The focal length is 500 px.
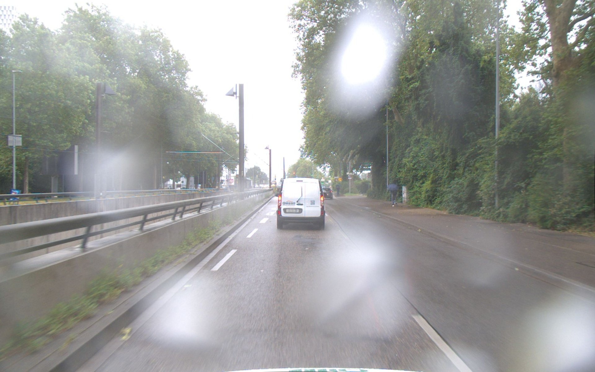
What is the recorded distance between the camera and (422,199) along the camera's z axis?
35553mm

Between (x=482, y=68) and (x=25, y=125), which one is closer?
(x=482, y=68)

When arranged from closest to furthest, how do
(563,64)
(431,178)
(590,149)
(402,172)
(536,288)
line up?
(536,288) → (590,149) → (563,64) → (431,178) → (402,172)

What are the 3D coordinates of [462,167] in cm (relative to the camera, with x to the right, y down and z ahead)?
(869, -80, 2716)

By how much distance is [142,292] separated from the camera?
6.46 m

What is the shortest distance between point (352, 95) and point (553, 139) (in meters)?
33.1

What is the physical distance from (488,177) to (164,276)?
20312 mm

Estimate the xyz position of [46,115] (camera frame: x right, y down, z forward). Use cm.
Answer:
(-2307, -579, 4504)

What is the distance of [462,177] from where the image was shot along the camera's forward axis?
26.6 metres

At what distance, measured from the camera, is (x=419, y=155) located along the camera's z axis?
37.8m

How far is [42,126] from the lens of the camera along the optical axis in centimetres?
4477

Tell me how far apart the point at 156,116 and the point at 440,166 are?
49.2 metres

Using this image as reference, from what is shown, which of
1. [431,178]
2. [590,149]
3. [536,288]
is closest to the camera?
[536,288]

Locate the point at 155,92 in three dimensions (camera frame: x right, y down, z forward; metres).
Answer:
(-20.10, -11.81, 68.60)

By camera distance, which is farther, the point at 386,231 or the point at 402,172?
the point at 402,172

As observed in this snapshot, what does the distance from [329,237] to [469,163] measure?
48.1ft

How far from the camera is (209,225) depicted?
566 inches

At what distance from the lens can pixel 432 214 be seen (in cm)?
2561

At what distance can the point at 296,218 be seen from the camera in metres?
17.0

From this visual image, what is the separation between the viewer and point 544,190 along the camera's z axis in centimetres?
1768

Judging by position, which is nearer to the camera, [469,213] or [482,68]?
[469,213]

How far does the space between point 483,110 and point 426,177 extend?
10.4m

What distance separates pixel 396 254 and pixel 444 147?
2112cm
